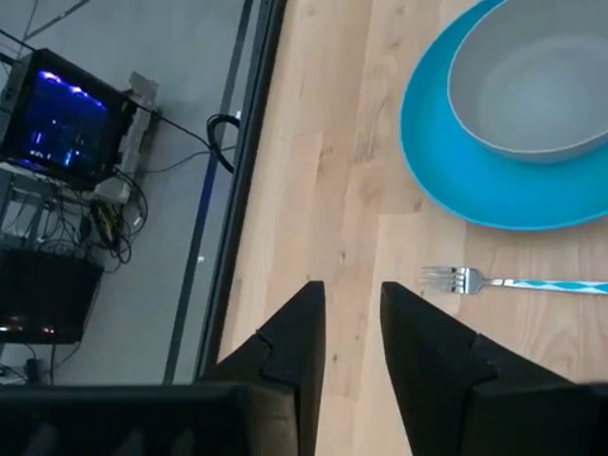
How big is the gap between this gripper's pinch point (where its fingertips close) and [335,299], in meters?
0.349

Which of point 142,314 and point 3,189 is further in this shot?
point 3,189

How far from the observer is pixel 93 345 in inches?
90.91

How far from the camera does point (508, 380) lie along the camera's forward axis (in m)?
0.057

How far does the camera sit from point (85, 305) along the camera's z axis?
8.025ft

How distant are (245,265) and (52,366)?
2.555 m

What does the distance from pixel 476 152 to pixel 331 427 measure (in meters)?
0.310

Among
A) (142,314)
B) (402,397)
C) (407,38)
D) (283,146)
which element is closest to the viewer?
(402,397)

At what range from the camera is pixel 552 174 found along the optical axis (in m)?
0.345

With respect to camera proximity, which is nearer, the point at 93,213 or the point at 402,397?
the point at 402,397

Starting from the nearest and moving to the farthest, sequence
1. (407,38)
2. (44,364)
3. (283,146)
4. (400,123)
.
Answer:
(400,123), (407,38), (283,146), (44,364)

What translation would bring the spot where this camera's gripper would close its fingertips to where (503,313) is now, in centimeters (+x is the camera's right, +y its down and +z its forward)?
(15.9, 5.4, 23.9)

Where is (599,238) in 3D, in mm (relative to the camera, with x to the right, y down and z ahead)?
(239, 9, 320)

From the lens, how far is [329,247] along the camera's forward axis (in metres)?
0.474

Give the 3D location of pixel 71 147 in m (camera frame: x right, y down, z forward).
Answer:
(-1.196, -0.414, 2.137)

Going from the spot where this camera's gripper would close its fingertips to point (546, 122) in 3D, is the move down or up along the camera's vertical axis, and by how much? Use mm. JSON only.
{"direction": "up", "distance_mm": 115}

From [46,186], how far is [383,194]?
8.753ft

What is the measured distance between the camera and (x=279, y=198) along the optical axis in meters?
0.541

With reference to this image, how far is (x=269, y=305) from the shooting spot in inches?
19.85

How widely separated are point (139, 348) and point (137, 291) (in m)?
0.297

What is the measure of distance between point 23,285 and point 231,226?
2196 mm

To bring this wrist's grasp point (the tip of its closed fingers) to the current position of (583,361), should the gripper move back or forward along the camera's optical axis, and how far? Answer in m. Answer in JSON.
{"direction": "forward", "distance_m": 0.196}

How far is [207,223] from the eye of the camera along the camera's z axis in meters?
1.954

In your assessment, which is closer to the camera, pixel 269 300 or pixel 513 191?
pixel 513 191

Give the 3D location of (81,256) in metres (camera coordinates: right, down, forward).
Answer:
(-1.353, 0.174, 2.524)

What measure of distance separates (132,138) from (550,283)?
2372mm

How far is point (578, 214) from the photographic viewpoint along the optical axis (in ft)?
1.023
